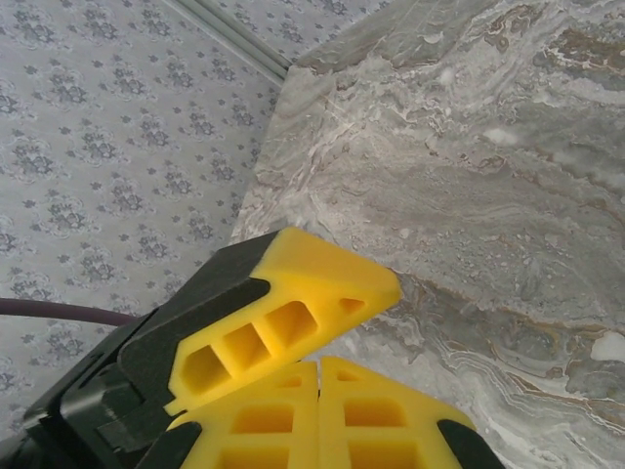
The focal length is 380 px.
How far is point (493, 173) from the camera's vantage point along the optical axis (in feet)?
1.011

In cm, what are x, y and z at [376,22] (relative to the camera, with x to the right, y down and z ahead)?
(8.8, -30.0, 53.5)

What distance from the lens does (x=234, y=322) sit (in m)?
0.091

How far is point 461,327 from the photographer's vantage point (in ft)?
0.926

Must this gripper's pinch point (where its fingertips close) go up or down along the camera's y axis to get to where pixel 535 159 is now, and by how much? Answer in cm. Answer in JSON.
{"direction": "up", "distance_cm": 9.2}

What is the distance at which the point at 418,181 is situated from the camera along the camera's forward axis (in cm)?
36.7

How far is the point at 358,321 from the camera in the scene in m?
0.098

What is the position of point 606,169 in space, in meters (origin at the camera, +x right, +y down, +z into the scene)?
(0.191, -0.043, 0.246)

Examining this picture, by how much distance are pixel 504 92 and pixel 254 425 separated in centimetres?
35.0

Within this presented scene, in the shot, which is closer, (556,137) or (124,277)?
(556,137)

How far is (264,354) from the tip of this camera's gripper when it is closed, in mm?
15

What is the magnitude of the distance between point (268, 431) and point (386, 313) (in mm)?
277

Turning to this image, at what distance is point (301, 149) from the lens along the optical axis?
0.566 m

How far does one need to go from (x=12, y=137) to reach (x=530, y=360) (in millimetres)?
647

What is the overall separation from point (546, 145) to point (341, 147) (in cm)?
25.1

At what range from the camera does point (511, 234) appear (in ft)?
0.915

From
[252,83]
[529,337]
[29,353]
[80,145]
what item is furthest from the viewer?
[252,83]

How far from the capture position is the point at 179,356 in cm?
9.0

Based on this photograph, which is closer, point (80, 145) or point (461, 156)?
point (461, 156)

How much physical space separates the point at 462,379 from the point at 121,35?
673mm

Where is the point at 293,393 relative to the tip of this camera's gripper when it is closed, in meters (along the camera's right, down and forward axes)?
(-0.005, -0.005, -0.020)

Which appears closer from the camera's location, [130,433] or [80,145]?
[130,433]

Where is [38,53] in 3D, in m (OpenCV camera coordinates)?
(-0.388, -0.256, 0.533)

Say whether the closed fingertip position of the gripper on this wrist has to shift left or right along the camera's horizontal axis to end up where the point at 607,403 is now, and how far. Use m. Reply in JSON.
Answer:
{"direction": "right", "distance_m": 0.158}

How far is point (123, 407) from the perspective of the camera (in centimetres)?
9.1

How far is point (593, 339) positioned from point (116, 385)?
24.7 cm

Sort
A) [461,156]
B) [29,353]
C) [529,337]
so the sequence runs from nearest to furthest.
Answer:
[529,337] → [461,156] → [29,353]
